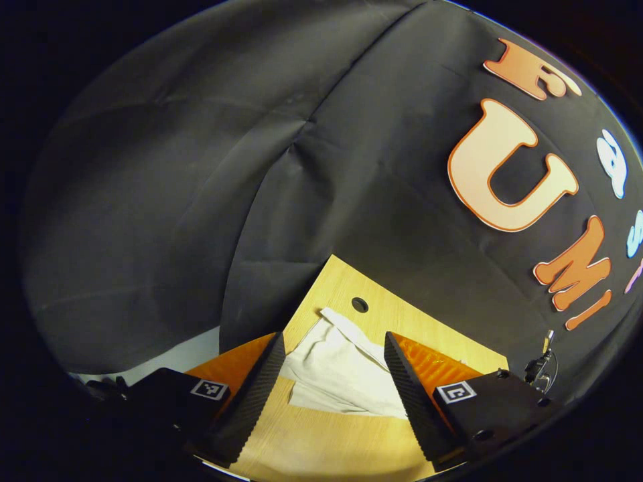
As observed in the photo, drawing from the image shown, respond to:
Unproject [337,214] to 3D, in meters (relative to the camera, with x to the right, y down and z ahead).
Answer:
(0.043, -0.084, 0.589)

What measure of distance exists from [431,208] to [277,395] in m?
0.600

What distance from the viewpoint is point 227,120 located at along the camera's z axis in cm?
28.6

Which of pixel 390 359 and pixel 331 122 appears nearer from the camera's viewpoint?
pixel 390 359

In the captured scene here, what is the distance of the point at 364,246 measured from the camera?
2.190ft

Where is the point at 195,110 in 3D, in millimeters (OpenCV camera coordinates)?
(-199, -227, 228)

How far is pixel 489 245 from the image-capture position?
0.468 metres

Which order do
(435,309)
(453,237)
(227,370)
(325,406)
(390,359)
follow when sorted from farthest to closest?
(435,309)
(453,237)
(325,406)
(390,359)
(227,370)

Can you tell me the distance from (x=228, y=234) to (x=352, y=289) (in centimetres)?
41.6

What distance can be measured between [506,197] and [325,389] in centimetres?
65.8

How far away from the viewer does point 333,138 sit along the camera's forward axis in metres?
0.421

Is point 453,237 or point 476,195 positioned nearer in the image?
point 476,195

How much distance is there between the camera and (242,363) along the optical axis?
0.093 m

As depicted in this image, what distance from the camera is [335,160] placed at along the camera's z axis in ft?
1.506

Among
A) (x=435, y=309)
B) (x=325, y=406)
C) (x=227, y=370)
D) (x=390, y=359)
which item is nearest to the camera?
(x=227, y=370)

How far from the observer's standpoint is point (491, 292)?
53.8 cm

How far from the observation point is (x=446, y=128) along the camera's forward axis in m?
0.376

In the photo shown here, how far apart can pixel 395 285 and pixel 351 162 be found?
49.3 centimetres

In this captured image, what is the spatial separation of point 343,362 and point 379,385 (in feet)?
0.391

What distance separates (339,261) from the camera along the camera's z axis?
2.476 ft

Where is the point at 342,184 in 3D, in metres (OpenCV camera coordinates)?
(0.051, -0.159, 0.511)

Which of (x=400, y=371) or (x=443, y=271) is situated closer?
(x=400, y=371)

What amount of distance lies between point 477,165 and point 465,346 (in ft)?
2.610
